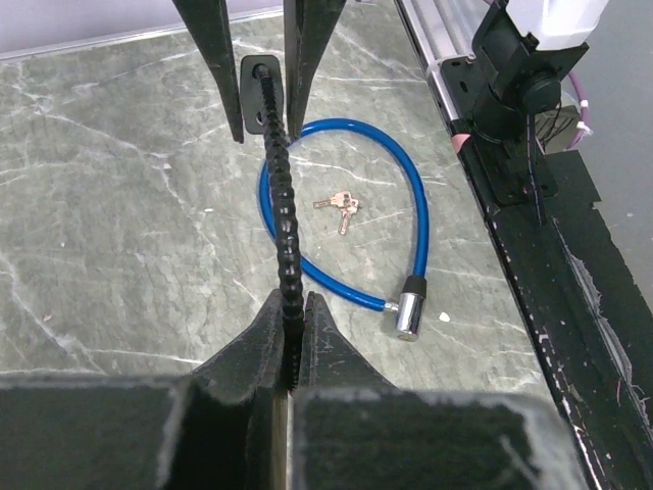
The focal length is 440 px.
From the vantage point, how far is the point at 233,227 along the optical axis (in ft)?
1.51

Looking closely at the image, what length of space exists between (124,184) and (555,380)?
0.48 metres

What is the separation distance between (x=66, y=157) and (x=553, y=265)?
21.17 inches

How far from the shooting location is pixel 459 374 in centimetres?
40.8

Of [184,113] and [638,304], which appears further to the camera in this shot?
[184,113]

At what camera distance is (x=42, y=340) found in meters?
0.41

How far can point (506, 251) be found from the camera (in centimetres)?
45.2

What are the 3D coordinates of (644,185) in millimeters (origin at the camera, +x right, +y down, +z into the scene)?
(348, -65, 483)

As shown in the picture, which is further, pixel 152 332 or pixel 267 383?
pixel 152 332

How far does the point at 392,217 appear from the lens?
46.6cm

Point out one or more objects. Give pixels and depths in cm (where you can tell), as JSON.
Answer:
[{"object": "black bumpy cord", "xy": [282, 204]}, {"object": "table", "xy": [93, 235], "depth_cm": 45.5}, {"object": "blue cable lock", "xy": [424, 219]}]

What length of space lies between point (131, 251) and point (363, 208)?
0.805 feet

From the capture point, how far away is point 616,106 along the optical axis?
20.57 inches

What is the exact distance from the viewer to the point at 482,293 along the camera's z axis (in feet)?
1.43

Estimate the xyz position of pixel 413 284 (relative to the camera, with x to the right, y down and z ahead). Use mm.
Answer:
(82, 37, 417)

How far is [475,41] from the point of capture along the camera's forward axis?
1.353 feet

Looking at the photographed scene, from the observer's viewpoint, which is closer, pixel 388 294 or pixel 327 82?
pixel 388 294

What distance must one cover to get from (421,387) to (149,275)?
0.29m
